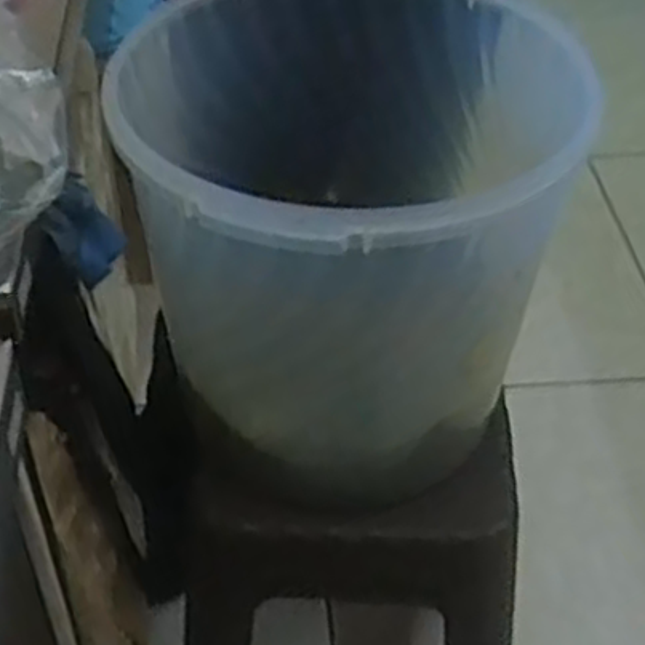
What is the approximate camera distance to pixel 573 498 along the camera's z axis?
4.690ft

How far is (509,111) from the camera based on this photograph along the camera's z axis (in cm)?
88.5

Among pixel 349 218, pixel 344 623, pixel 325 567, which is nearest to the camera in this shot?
pixel 349 218

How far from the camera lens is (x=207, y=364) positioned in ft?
2.632

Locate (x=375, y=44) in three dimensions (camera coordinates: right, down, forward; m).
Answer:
(0.046, -0.241, 0.900)

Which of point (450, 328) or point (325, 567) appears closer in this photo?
point (450, 328)

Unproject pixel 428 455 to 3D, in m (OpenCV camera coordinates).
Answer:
(0.084, 0.106, 0.837)

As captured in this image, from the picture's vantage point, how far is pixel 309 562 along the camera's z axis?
2.802ft

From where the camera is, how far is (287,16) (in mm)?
877

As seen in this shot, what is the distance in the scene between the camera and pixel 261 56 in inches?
34.91

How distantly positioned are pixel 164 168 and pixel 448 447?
341 millimetres

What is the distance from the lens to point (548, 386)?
165.5 cm

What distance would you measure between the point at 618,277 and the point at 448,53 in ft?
3.456

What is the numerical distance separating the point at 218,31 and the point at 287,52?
0.225 ft

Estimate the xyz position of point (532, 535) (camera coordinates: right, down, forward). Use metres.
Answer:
(0.283, 0.288, 1.420)

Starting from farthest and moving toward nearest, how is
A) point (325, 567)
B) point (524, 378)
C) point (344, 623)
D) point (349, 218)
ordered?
point (524, 378), point (344, 623), point (325, 567), point (349, 218)

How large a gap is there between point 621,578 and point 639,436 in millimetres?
302

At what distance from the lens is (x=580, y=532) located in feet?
4.615

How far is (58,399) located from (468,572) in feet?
1.240

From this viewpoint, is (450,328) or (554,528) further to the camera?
(554,528)

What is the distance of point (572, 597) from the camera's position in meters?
1.373

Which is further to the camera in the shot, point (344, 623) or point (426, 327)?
point (344, 623)

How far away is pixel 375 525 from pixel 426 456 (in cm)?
7.6
